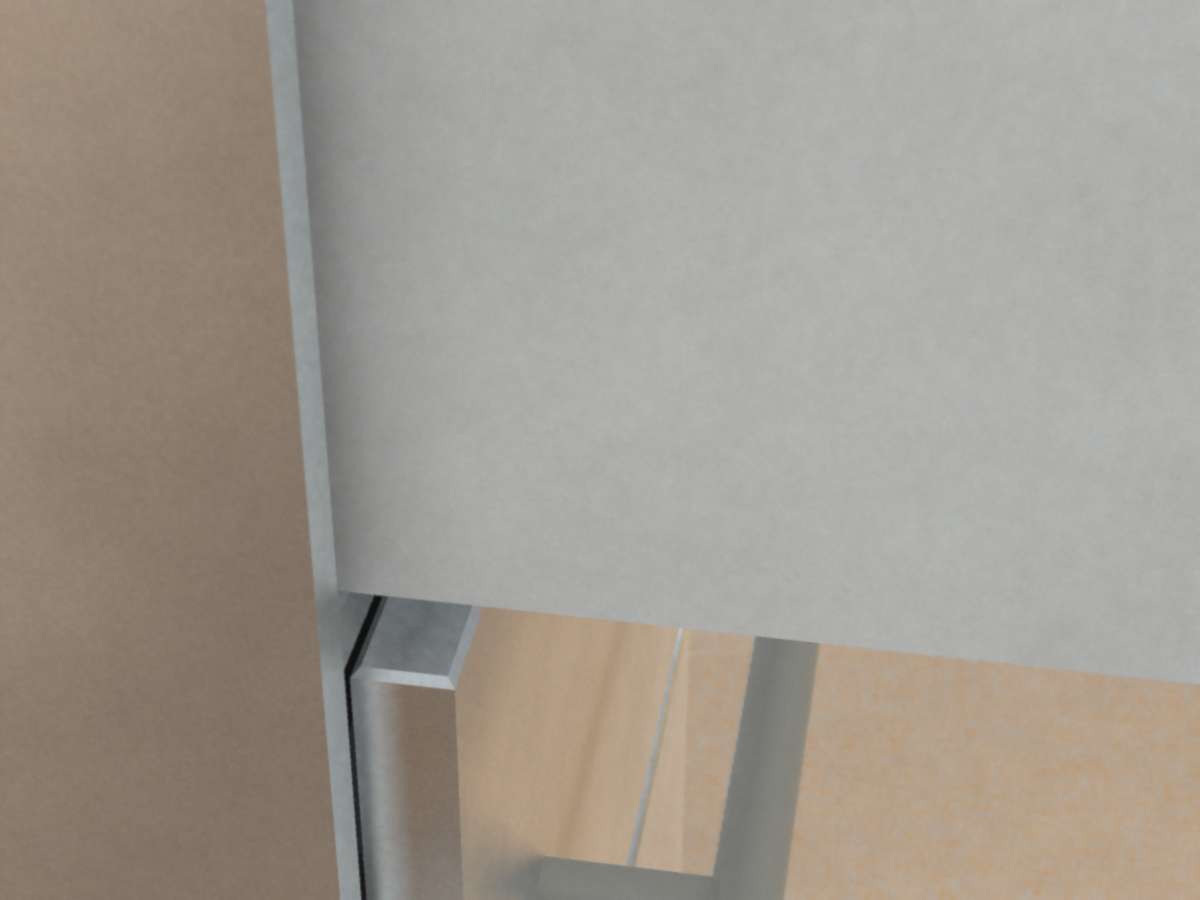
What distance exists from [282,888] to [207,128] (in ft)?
0.314

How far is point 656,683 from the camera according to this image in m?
0.475

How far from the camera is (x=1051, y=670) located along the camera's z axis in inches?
83.16

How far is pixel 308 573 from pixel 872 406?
0.196 feet

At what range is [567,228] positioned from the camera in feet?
0.729

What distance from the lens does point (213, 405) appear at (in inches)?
8.83

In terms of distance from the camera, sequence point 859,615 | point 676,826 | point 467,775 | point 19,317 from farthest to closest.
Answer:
1. point 676,826
2. point 467,775
3. point 859,615
4. point 19,317

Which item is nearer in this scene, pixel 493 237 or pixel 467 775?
pixel 493 237

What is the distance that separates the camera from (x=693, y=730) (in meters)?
2.041

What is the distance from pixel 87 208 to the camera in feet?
0.702

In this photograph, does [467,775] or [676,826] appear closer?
[467,775]

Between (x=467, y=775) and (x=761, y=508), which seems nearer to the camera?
(x=761, y=508)

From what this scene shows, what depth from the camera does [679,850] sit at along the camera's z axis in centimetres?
57.1

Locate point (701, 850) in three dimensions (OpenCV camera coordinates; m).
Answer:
(0.085, 0.335, 1.917)

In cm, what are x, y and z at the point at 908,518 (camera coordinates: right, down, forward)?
(3.2, 0.7, 23.5)

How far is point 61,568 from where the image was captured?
0.240m

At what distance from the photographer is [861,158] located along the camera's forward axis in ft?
0.698

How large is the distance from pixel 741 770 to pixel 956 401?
13.8 cm

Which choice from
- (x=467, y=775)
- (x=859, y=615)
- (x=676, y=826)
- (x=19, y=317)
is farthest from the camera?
(x=676, y=826)

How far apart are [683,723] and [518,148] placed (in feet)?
1.125

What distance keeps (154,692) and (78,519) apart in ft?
0.076

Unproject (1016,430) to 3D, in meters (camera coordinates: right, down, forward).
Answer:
(0.041, -0.002, 0.226)

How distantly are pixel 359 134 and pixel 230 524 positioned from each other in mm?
42
